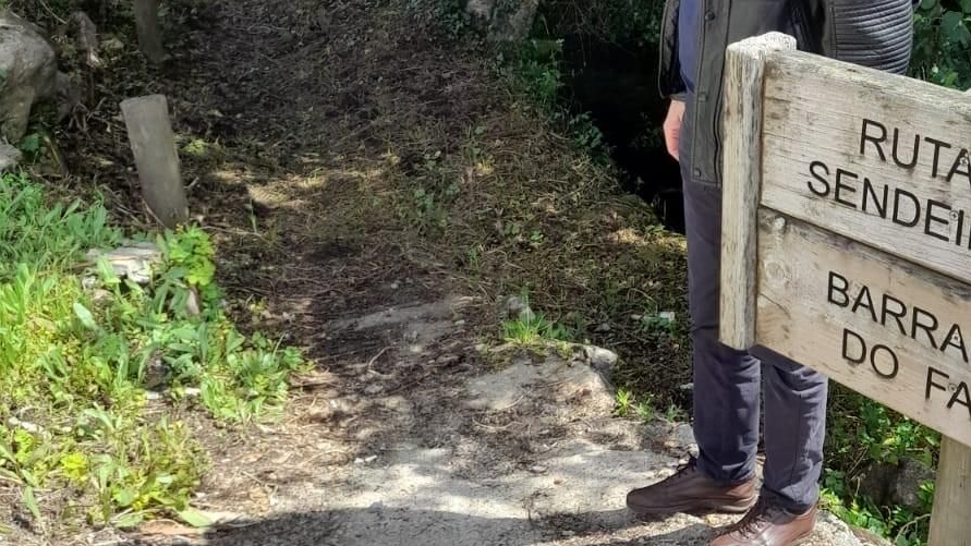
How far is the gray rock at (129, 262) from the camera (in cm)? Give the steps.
Endpoints: (87, 260), (160, 260)
Actual size ≈ 26.6 cm
Size in pixels = 160 - 87 = 73 px
Focal length ≈ 1250 px
Distance = focal length * actual size / size in pixels = 1250 * 26.6 / 73 = 455.5 cm
